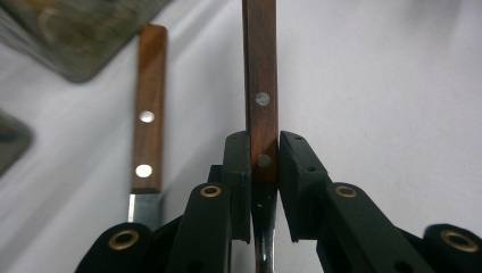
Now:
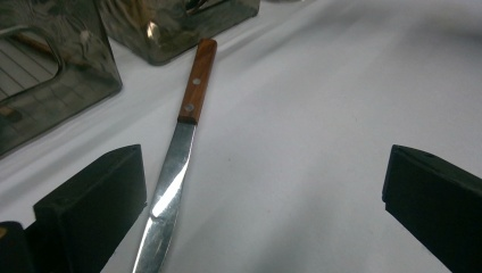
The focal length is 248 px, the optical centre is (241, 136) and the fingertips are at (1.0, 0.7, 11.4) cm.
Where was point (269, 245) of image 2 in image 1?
out of view
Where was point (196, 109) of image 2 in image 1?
[155, 171]
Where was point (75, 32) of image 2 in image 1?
out of view
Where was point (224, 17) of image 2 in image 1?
out of view
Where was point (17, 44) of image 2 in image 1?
out of view
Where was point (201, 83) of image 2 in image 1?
[156, 118]
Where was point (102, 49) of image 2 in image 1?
out of view
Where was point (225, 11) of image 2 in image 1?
out of view
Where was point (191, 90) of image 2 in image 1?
[141, 136]
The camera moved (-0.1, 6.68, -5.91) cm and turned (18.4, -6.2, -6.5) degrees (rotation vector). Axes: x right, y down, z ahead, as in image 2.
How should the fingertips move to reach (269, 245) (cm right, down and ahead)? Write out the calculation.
In image 1: out of view, so can't triangulate
Depth ≈ 12.7 cm
Right of the camera = (x - centre x) · depth / focal length = (269 - 241) · 12.7 / 248 = 1.4 cm
Down from the camera = (y - centre y) · depth / focal length = (245 - 136) · 12.7 / 248 = 5.6 cm
Offset = (right, down, depth) - fingertips = (1.4, 5.6, 12.7) - (1.0, 0.7, 11.4) = (0.4, 4.9, 1.3) cm
Between the fingers? no
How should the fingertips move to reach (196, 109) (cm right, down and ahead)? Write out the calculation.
In image 1: (155, 171)
Lens distortion: small
Corrected for the turn = (155, 171) rotated by (-18.4, 6.2, 6.5) degrees = (169, 247)
Disparity in y = 247 - 109 = 138 px
Pixels from centre = 247 - 136 = 111 px
Depth = (focal length · move down - pixels from centre · move ahead) / disparity = (248 · 6.68 - 111 · (-5.91)) / 138 = (1656.64 - (-656.01)) / 138 = 2312.65 / 138 = 16.8 cm
Right of the camera = (x - centre x) · depth / focal length = (196 - 241) · 16.8 / 248 = -3.0 cm
Down from the camera = (y - centre y) · depth / focal length = (109 - 136) · 16.8 / 248 = -1.8 cm
Offset = (right, down, depth) - fingertips = (-3.0, -1.8, 16.8) - (1.0, 0.7, 11.4) = (-4.0, -2.5, 5.4) cm
Between the fingers? no
